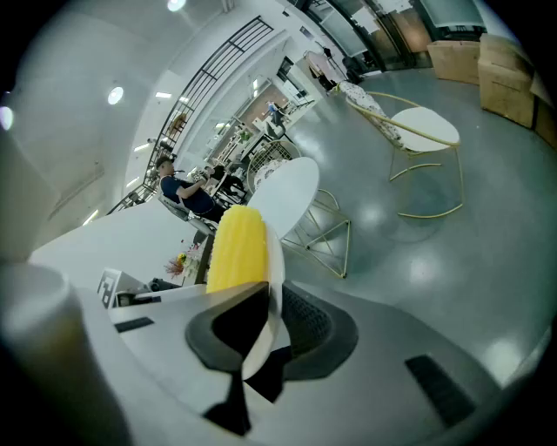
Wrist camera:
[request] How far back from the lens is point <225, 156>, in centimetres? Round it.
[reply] About 432 cm
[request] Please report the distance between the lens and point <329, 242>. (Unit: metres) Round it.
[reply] About 0.98 m
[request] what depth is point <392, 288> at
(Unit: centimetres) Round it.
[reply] About 53 cm
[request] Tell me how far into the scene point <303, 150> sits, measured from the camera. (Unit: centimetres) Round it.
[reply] About 227 cm
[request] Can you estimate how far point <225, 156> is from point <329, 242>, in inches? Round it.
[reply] About 187 in
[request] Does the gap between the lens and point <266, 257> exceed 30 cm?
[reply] No
